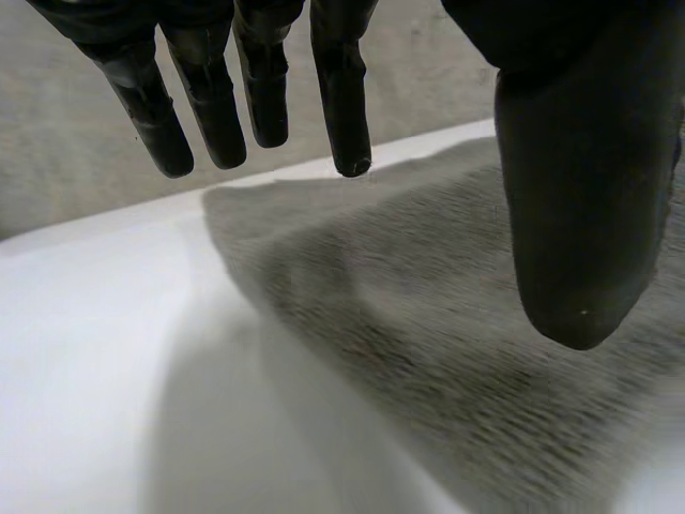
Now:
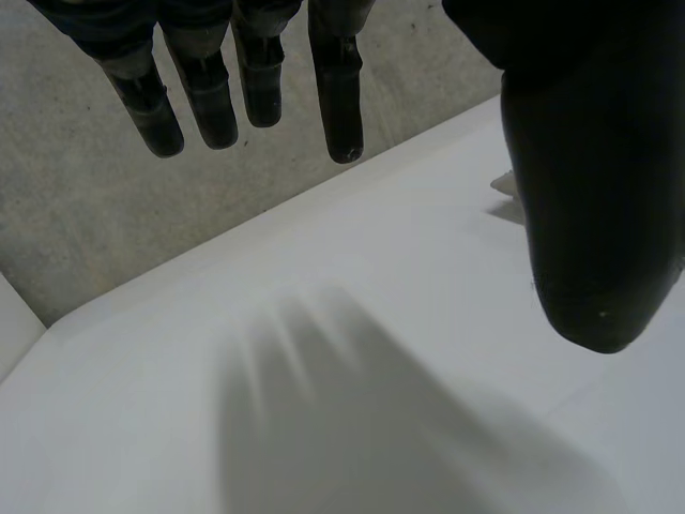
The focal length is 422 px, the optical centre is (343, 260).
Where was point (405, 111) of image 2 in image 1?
[391, 115]
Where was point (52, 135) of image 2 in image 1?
[35, 60]
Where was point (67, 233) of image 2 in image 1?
[34, 159]
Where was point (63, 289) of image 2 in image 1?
[21, 211]
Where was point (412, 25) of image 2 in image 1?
[416, 31]
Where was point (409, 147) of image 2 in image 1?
[383, 150]
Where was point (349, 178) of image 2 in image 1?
[318, 167]
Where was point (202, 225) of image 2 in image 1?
[168, 180]
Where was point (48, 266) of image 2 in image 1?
[10, 185]
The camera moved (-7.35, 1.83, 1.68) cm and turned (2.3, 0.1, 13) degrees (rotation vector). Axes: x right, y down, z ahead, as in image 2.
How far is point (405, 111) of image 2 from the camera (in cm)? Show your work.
In image 1: (391, 115)
Lens distortion: small
Corrected for the turn = (391, 115) rotated by (-2.3, -0.1, -13) degrees = (358, 127)
Shift in x = 358 - 405 = -47 px
Pixels from centre = 358 - 343 = 15 px
Depth = (focal length * move right - pixels from centre * move ahead) / shift = (422 * (-7.35) - 15 * 1.68) / (-47) = (-3101.7 - 25.2) / (-47) = -3126.9 / (-47) = 66.5 cm
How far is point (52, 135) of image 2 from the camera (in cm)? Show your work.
In image 1: (35, 60)
Lens distortion: small
Corrected for the turn = (35, 60) rotated by (-2.3, -0.1, -13) degrees = (4, 153)
Shift in x = 4 - 52 = -48 px
Pixels from centre = 4 - 343 = -339 px
Depth = (focal length * move right - pixels from centre * move ahead) / shift = (422 * (-7.35) - (-339) * 1.68) / (-48) = (-3101.7 - (-569.52)) / (-48) = -2532.18 / (-48) = 52.8 cm
